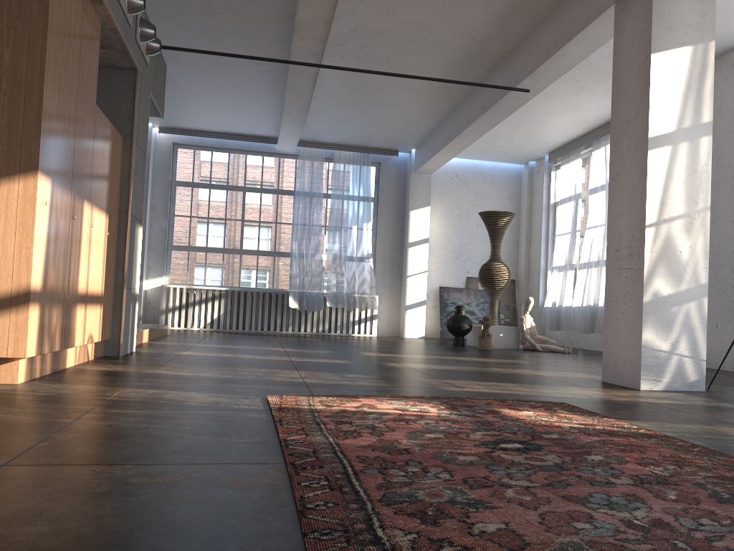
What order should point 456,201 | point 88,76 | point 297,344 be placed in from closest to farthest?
point 88,76, point 297,344, point 456,201

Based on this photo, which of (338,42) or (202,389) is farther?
(338,42)

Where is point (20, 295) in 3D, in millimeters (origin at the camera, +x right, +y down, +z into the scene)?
(-2193, 38, 3726)

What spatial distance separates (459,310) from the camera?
10757 millimetres

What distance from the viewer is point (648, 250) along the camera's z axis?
199 inches

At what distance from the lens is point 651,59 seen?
5110 millimetres

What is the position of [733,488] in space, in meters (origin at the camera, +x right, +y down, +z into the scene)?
(1.09, 0.64, 2.04)

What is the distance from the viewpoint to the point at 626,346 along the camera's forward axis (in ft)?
17.1

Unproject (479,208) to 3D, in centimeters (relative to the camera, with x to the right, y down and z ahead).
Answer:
(192, -181, 1420)

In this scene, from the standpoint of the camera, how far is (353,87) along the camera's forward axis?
9.81 meters

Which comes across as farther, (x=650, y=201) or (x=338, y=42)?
(x=338, y=42)

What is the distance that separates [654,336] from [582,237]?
7.50 metres

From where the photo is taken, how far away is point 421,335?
13445 millimetres

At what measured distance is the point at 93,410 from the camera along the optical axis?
300 cm

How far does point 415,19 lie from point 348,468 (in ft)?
21.5

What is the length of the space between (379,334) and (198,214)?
4.50m

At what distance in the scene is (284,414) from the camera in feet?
9.97

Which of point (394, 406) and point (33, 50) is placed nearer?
point (394, 406)

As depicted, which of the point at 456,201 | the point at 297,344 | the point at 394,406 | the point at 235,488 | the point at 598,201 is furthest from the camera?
the point at 456,201

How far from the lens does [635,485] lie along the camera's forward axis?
2.03m

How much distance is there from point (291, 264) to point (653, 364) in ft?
29.5

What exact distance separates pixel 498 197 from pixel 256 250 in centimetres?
548

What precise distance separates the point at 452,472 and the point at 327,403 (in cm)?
143
